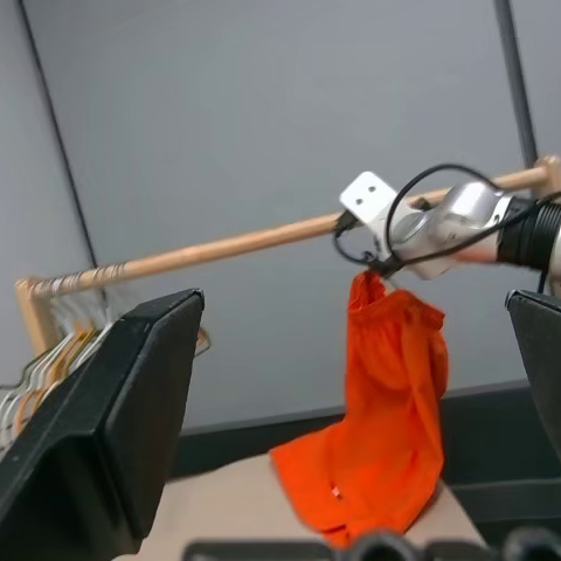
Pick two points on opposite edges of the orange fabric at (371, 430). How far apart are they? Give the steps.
Actual span ≈ 25.8 cm
Opposite edges: (323, 533), (431, 307)
Span in the image = √((431 − 323)² + (533 − 307)²) = 250 px
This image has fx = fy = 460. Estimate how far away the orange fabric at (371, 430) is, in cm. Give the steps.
Distance = focal length × actual span ÷ span in the image = 460 × 25.8 ÷ 250 = 47.5 cm
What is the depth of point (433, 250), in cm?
42.5
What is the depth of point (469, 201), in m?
0.39
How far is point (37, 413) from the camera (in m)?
0.06
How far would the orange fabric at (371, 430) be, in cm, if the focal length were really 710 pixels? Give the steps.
Distance = focal length × actual span ÷ span in the image = 710 × 25.8 ÷ 250 = 73.3 cm
